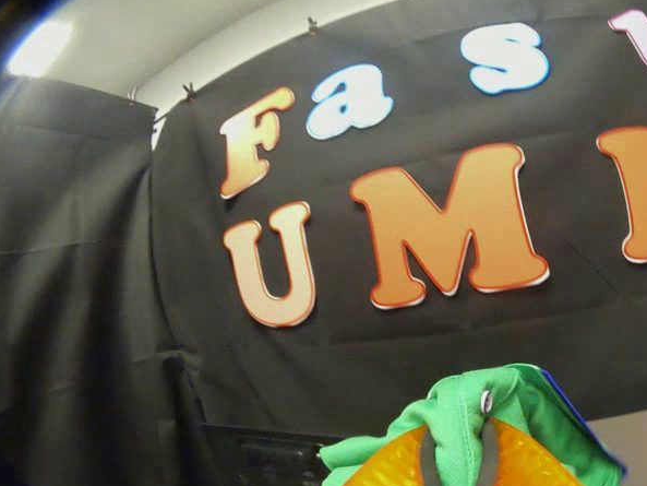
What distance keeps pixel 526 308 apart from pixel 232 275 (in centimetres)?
75.4

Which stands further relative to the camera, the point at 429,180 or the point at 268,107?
the point at 268,107

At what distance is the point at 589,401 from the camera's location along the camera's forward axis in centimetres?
48.1

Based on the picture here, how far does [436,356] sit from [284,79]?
96.3cm

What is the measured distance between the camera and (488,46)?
660 millimetres

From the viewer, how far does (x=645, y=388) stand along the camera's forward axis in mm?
418

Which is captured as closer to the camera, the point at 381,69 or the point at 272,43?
the point at 381,69

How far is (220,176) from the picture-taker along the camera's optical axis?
1.035 meters

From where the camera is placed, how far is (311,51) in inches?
36.62

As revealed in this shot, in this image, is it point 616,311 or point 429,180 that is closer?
point 616,311

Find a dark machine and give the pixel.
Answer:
(265,467)

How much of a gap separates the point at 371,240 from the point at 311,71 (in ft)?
1.994

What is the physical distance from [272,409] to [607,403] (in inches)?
33.70

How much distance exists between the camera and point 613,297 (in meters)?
0.483

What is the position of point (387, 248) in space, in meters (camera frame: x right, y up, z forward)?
(0.135, -0.013, 0.730)

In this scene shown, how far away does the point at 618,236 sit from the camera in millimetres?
488

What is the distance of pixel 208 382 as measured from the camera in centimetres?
93.8

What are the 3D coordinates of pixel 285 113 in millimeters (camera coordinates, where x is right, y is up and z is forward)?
(-138, 410, 932)
